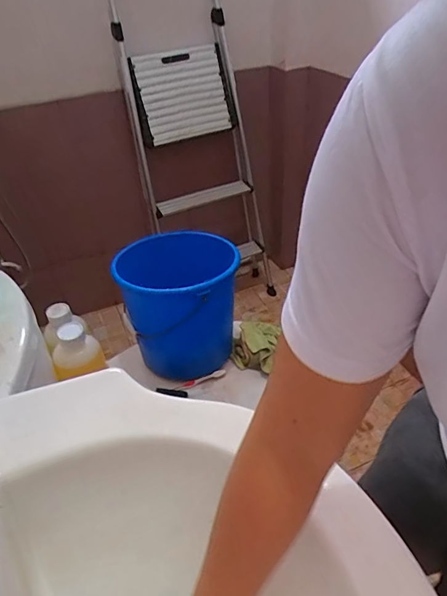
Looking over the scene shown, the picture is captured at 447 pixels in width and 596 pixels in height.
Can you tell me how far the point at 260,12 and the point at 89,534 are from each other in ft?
4.85

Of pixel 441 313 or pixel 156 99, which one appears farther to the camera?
pixel 156 99

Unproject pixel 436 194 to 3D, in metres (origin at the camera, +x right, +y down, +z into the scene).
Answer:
(0.088, -0.043, 0.177)

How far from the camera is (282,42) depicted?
4.788 ft

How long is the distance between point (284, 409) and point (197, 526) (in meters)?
0.27

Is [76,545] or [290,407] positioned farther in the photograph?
[76,545]

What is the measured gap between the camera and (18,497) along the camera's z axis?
451 mm

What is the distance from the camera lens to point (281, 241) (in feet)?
6.34

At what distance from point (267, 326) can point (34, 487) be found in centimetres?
65.5

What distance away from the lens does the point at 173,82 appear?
4.435 feet

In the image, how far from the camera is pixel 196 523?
49.4cm

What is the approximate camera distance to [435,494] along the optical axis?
0.45 meters

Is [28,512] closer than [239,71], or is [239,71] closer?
[28,512]

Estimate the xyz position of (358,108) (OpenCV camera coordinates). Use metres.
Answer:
(0.060, -0.085, 0.191)

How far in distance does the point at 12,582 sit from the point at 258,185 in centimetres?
148.1

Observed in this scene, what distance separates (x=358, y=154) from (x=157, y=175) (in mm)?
1329

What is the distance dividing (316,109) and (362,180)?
1.67 metres

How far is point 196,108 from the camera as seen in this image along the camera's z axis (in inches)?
56.57

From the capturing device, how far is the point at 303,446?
1.055ft

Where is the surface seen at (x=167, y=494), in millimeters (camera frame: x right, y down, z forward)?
(-65, 228, 498)

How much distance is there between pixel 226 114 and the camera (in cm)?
147.6

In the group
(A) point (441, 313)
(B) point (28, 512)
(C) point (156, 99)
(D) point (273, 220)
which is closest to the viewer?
(A) point (441, 313)

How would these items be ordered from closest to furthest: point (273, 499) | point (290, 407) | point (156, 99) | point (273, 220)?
point (290, 407)
point (273, 499)
point (156, 99)
point (273, 220)
